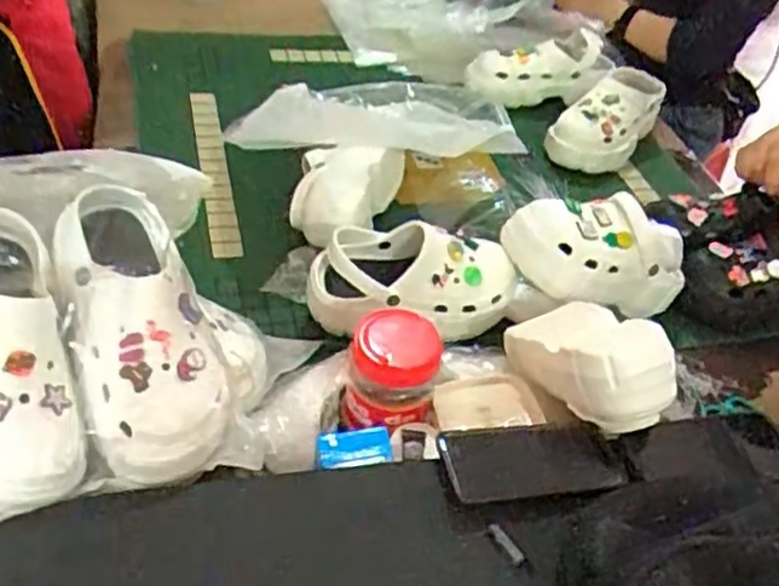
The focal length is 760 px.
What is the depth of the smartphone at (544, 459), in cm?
67.9
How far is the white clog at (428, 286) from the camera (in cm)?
88.9
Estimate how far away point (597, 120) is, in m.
1.212
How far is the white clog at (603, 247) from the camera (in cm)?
93.4
